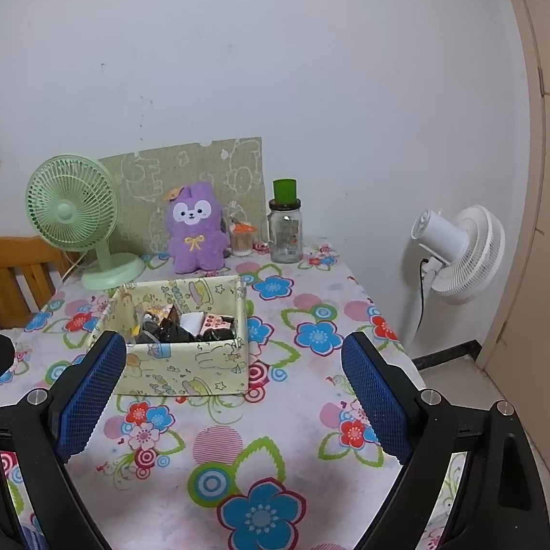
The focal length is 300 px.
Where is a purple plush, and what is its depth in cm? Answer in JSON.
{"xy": [193, 214], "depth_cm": 69.2}
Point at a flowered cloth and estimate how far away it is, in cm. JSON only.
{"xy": [282, 466], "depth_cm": 25.9}
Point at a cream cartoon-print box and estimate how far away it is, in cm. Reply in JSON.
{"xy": [196, 368], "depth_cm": 33.5}
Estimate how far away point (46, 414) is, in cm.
6.4
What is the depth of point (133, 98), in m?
0.66
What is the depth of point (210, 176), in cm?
75.2
